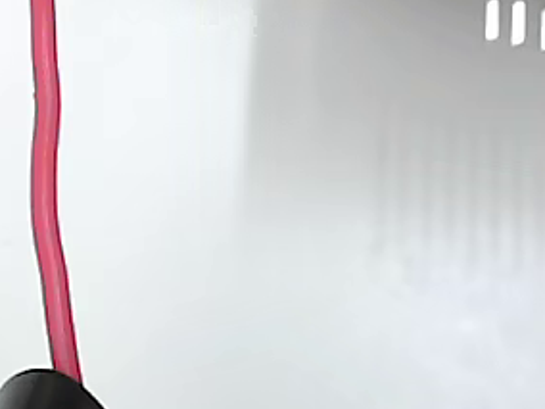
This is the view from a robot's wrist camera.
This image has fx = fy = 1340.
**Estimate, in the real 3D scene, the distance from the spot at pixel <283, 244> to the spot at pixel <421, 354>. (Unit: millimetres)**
40

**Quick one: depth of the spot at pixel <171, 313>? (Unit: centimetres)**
29.2

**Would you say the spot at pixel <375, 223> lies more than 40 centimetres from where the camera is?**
No.

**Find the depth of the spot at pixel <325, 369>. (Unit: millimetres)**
289

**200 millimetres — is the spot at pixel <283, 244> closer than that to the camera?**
No.

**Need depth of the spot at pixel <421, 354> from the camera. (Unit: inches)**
11.4

